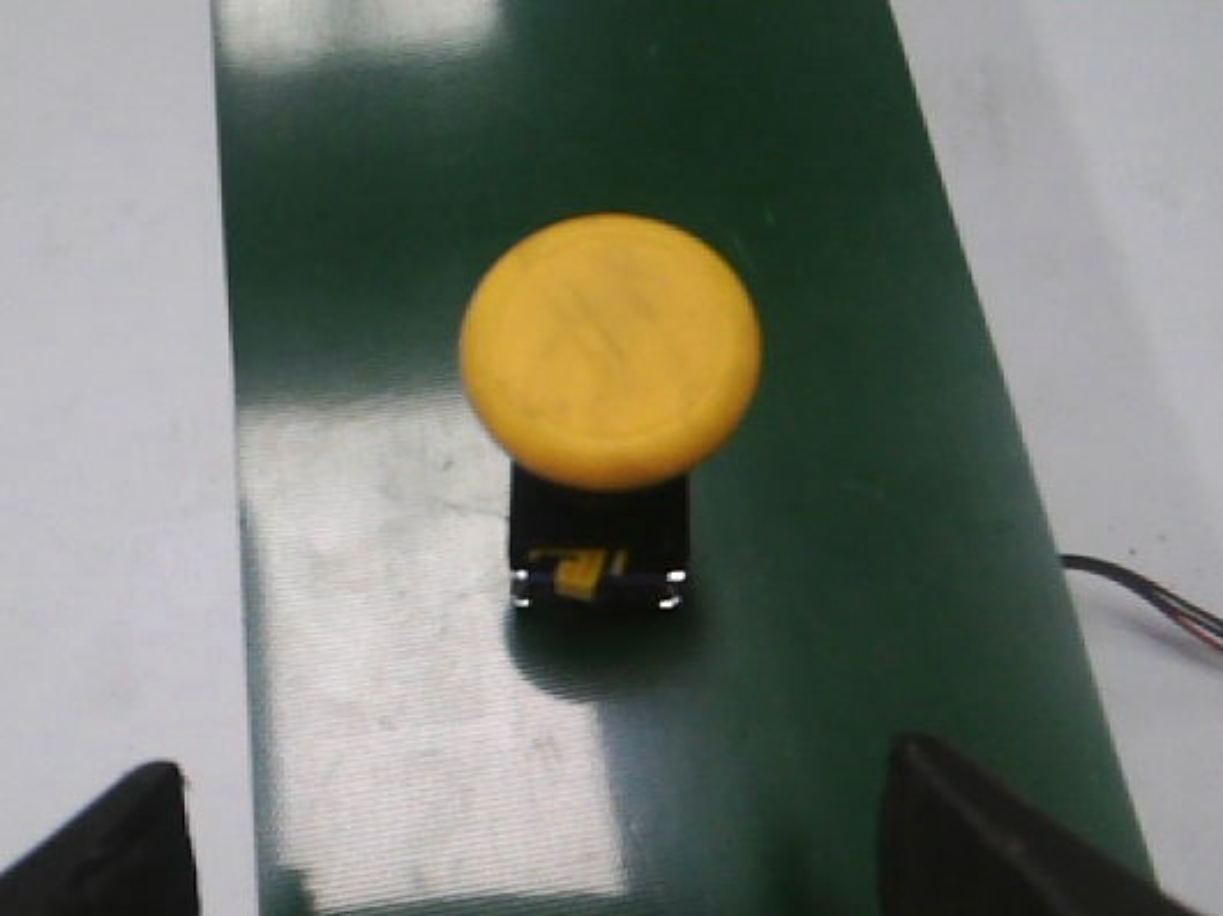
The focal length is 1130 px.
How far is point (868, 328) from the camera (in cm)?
22.4
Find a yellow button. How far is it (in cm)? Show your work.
Position in the image: (610, 347)
Endpoints: (462, 353), (760, 353)
Apparent span = 760 - 462 = 298 px
Actual span ~ 3.5 cm
Distance from the camera = focal length * actual span / apparent span = 1130 * 3.5 / 298 = 13.3 cm
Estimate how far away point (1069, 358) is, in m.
0.297
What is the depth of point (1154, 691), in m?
0.268
